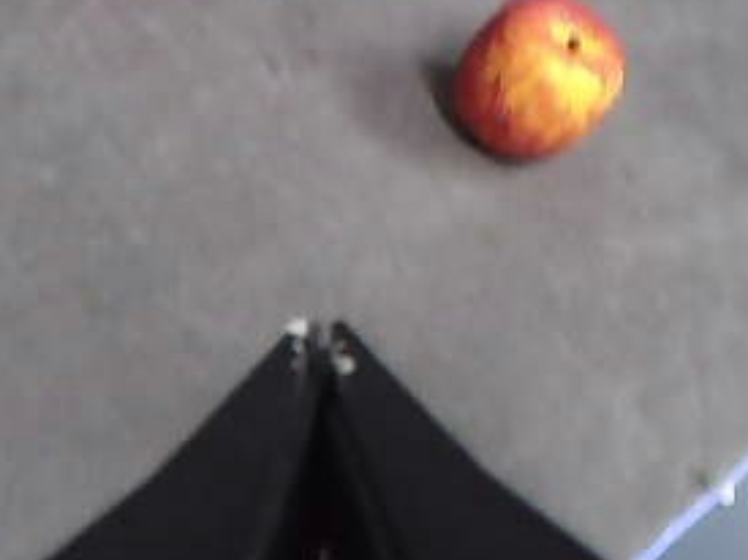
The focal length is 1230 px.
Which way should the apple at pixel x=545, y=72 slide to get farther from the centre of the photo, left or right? Right.
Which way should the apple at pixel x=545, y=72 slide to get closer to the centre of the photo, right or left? Left.
